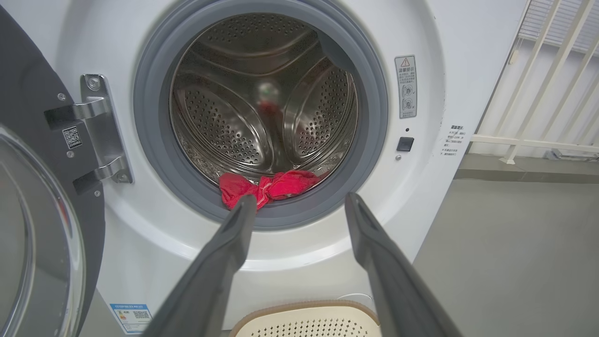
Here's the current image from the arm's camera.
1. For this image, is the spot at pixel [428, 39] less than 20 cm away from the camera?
No
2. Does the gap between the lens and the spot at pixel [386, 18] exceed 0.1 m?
Yes
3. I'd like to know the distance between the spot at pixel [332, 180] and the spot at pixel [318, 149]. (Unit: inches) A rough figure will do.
About 13 in, straight-line.
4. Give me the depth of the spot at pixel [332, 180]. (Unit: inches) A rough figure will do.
Maybe 16 in.
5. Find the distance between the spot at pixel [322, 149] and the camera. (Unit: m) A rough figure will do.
The camera is 0.70 m from the spot at pixel [322, 149].
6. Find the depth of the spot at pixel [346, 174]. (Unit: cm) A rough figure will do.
About 37 cm from the camera.
